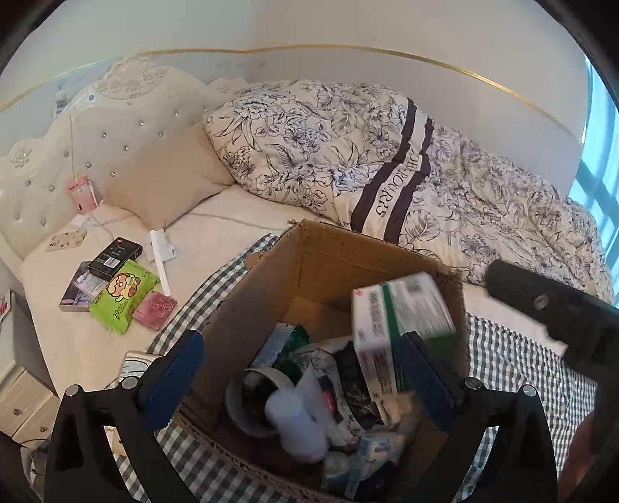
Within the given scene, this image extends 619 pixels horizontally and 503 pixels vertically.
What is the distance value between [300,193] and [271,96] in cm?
40.0

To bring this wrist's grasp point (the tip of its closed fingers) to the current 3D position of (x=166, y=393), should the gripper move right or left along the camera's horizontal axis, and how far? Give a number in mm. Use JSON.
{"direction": "left", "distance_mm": 50}

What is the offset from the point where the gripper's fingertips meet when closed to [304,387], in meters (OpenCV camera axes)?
(0.004, 0.081, 0.073)

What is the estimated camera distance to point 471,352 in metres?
0.317

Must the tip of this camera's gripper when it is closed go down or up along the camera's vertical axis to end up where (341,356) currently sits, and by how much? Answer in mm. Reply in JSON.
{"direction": "down", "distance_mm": 59}

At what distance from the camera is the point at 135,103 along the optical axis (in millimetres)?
641

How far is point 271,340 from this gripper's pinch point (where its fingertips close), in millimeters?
204

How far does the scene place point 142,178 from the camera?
59.4 cm

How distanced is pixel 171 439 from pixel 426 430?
29.1 centimetres

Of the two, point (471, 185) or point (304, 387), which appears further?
point (471, 185)

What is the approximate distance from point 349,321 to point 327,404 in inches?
7.10

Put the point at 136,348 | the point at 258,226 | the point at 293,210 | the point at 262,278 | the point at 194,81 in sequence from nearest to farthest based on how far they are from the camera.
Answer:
the point at 262,278
the point at 136,348
the point at 258,226
the point at 293,210
the point at 194,81

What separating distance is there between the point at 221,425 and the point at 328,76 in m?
1.435

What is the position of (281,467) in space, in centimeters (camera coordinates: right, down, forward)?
(-2.2, 23.0, 19.8)

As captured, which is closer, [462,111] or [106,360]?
[106,360]

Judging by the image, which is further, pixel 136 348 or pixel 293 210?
pixel 293 210

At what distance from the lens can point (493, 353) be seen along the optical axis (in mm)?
306

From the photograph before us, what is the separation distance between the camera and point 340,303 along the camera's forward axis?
36.8cm

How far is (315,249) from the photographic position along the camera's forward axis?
322mm

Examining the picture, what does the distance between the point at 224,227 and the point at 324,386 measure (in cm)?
45.1

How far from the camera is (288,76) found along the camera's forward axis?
1.070 metres

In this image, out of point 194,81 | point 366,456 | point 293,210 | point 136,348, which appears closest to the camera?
point 366,456

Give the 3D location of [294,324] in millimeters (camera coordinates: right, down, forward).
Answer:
(-9, 90, 354)

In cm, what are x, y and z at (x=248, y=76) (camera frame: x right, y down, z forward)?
(-33.8, -122.1, 115.3)

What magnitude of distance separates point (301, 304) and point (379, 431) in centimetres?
23.4

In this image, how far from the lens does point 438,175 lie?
661mm

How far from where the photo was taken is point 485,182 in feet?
1.899
